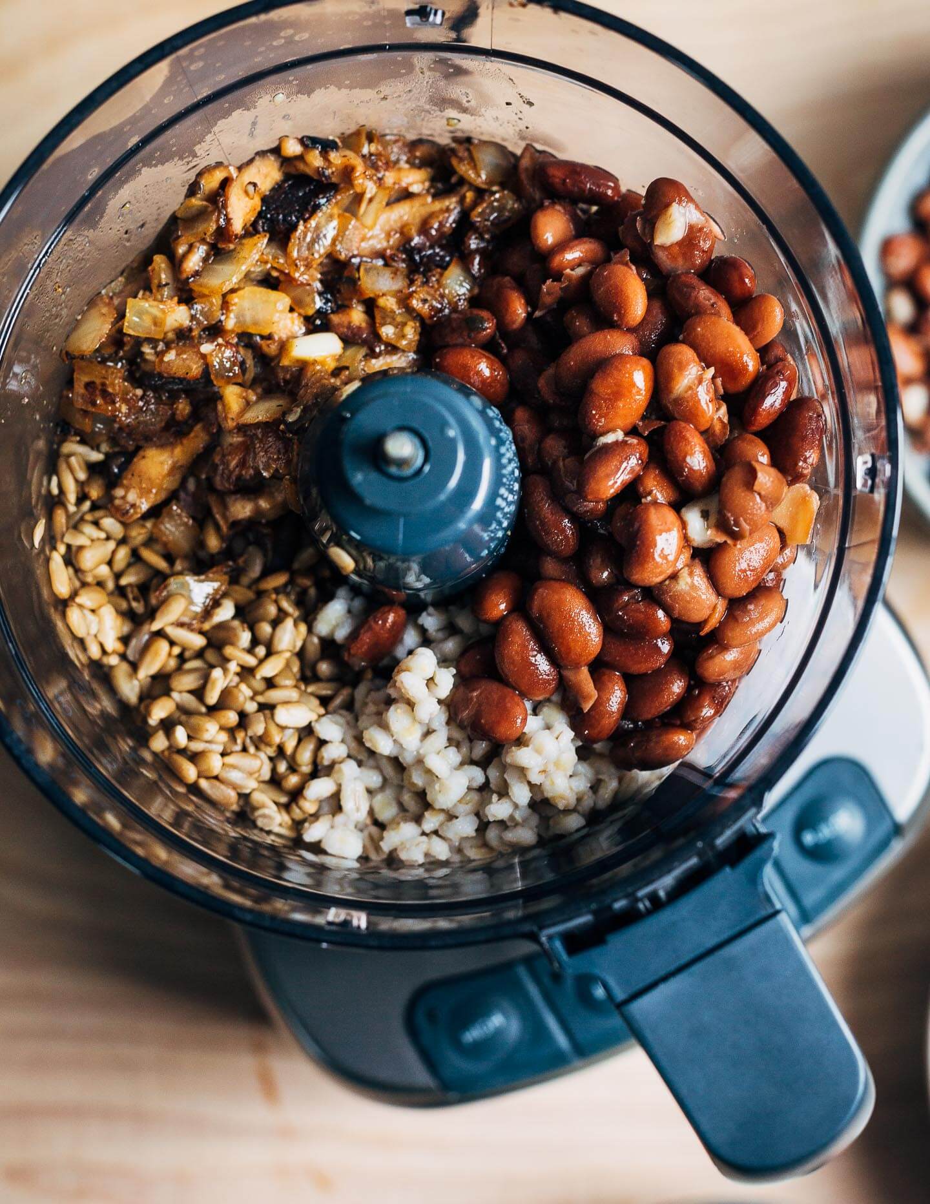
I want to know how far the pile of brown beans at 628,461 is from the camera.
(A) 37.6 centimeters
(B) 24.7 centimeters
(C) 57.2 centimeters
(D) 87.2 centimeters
B

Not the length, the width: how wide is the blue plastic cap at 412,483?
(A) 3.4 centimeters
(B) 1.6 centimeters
A

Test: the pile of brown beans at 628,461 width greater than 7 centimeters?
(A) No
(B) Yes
A

